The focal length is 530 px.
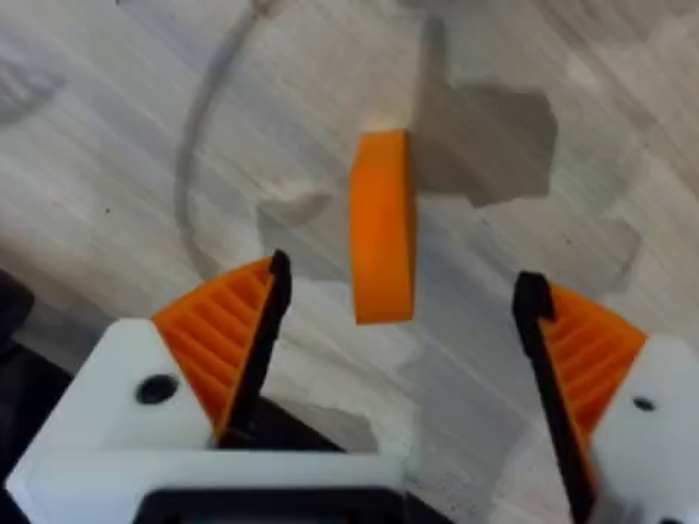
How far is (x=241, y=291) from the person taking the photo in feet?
0.619

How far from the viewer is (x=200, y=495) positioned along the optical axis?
0.380 feet

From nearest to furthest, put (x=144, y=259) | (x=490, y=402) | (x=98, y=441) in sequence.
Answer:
(x=98, y=441) → (x=144, y=259) → (x=490, y=402)

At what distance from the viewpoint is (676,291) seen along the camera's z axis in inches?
9.98

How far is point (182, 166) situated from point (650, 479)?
0.220m

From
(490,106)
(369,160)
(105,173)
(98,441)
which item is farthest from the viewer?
(105,173)

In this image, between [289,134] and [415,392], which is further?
[415,392]

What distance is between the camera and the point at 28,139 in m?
0.255

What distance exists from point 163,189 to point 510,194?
6.40 inches

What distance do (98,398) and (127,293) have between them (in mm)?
154

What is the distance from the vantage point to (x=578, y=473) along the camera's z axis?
141mm

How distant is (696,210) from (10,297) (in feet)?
1.127

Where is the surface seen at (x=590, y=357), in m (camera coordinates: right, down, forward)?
(0.078, 0.031, 0.167)

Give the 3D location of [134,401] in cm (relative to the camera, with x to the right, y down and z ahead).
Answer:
(-5.7, 3.7, 14.9)

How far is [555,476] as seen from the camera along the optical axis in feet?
1.079

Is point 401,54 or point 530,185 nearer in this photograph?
point 401,54

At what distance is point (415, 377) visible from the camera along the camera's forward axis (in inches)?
11.84

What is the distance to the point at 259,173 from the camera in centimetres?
25.0

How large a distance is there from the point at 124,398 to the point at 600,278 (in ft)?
0.703

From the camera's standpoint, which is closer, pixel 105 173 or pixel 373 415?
pixel 105 173

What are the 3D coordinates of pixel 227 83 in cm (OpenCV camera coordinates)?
(-5.1, -7.6, 23.1)

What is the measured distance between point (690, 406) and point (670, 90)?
5.30 inches

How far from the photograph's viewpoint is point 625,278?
0.831 feet
